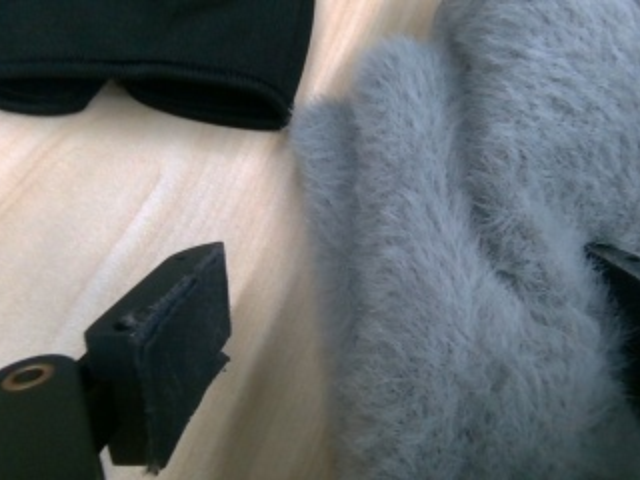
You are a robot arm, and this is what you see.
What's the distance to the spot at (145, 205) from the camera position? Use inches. 4.8 inches
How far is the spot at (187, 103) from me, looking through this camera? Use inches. 5.0 inches
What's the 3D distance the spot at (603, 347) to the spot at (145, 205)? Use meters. 0.114 meters
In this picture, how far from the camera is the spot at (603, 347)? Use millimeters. 76 millimeters
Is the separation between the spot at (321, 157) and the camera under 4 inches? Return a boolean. false
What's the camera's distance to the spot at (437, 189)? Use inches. 3.6 inches
